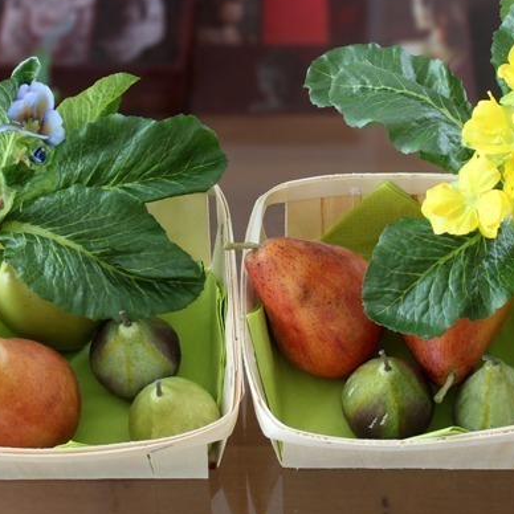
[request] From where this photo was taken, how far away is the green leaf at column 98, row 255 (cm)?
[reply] 103.8 cm
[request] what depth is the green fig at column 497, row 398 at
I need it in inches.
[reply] 40.6 in
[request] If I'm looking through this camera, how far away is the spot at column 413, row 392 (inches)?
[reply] 40.9 in
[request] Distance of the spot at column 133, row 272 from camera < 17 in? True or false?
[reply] false
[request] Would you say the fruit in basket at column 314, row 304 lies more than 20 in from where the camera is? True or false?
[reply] true
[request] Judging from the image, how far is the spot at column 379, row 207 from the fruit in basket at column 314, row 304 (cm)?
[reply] 9.4 cm
